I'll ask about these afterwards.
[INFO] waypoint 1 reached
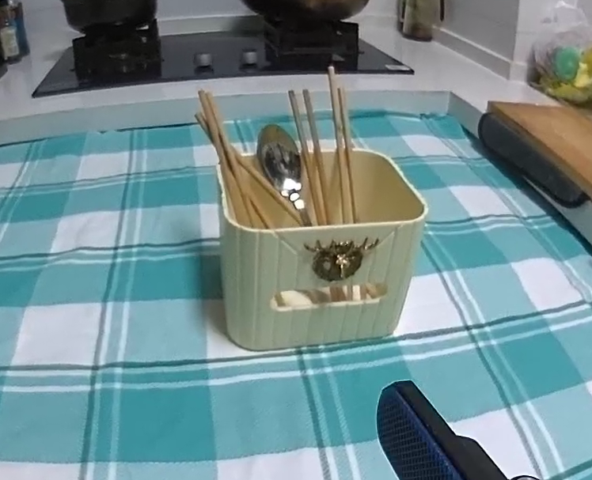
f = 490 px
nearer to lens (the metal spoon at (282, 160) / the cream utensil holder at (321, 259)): the cream utensil holder
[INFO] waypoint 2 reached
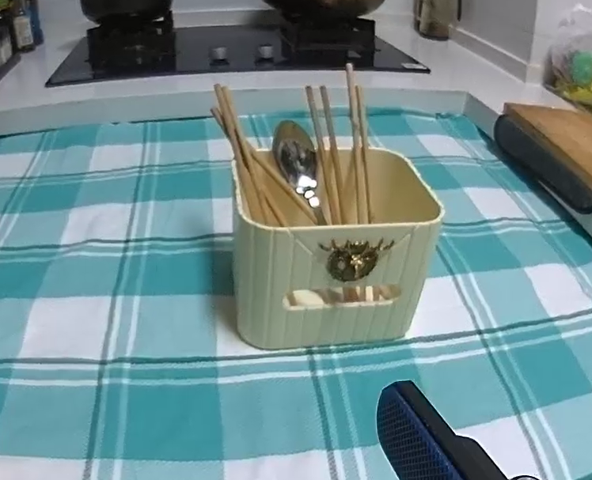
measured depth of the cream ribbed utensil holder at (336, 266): 36 cm
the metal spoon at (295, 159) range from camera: 42 cm
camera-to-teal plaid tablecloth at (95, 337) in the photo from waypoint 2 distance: 40 cm
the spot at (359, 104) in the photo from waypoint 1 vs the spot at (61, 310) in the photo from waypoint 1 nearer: the spot at (61, 310) in the photo from waypoint 1
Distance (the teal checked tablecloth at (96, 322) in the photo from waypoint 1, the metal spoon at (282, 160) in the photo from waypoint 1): 23 cm
